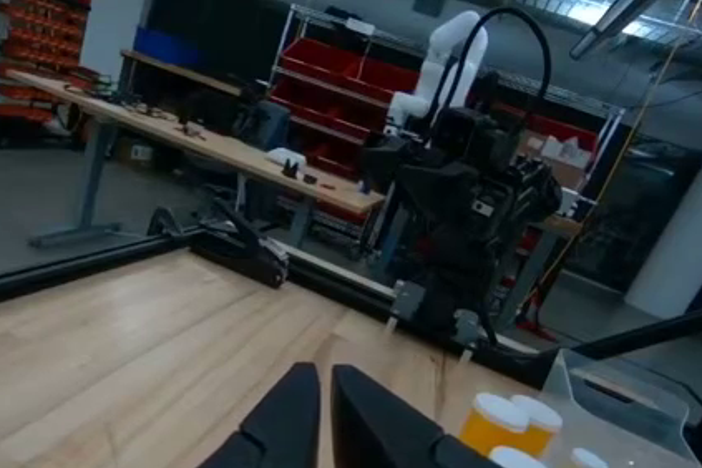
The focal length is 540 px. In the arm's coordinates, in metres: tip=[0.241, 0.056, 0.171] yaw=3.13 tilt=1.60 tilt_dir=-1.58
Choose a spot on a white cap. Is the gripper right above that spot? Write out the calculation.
White cap: pixel (497, 409)
Spot straight below the gripper: below the picture
Offset right in the picture ≈ 0.219 m
Offset up in the picture ≈ 0.298 m
Picture right, in the arm's axes = (cos(yaw), sin(yaw)) = (cos(3.13), sin(3.13)) = (-1.000, 0.012)
Picture up, in the arm's axes = (-sin(yaw), cos(yaw)) = (-0.012, -1.000)
Move = offset right × picture right + offset up × picture up = 0.219 × (-1.000, 0.012) + 0.298 × (-0.012, -1.000) = (-0.223, -0.295) m
Goal = tip + move = (0.241, 0.056) + (-0.223, -0.295) = (0.018, -0.239) m
Distance to move = √((-0.223)² + (-0.295)²) = 0.370 m
Lined up (within 0.02 m)? 0.370 ≥ 0.02, so no
